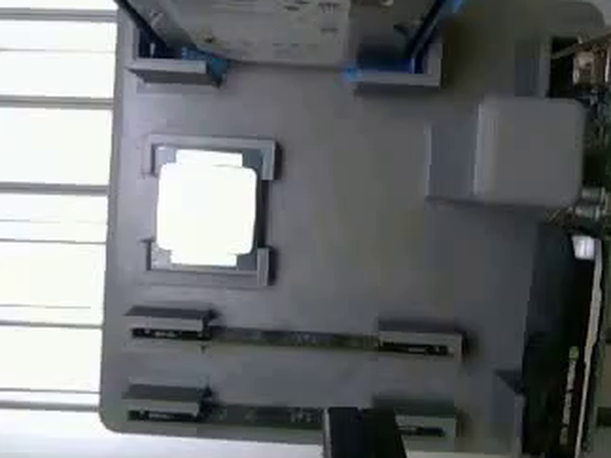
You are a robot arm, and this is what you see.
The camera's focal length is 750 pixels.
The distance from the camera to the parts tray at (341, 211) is 33.3 centimetres.
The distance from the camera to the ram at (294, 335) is 33.5 centimetres.
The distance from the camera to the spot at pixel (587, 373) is 26.2 centimetres.
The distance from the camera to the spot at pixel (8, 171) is 34.4 centimetres.
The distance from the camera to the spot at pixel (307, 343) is 33.6 centimetres.
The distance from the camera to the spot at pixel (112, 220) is 33.7 centimetres.
